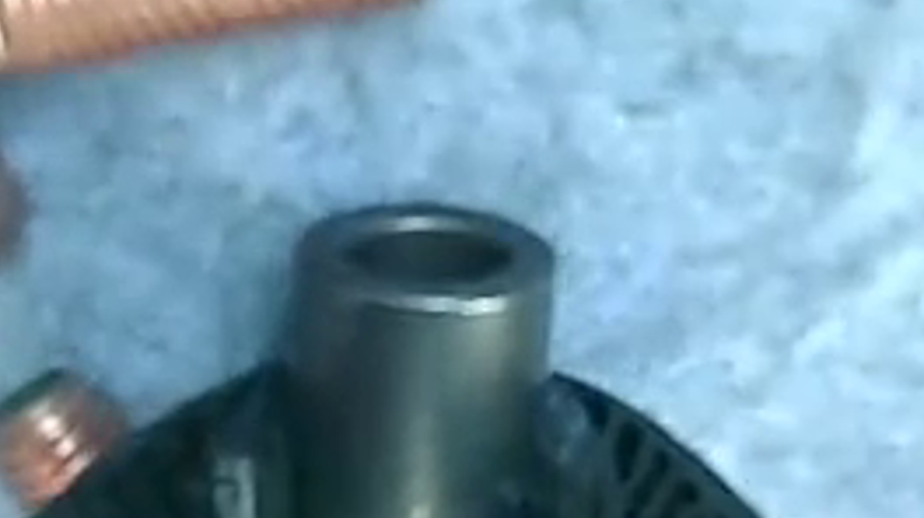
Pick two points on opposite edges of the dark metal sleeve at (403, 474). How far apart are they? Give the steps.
Physical span ≈ 1.7 cm
Opposite edges: (288, 468), (529, 482)
Span in pixels = √((529 − 288)² + (482 − 468)²) = 241 px
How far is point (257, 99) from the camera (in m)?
0.109
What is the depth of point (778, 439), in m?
0.120
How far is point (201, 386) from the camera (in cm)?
11.9
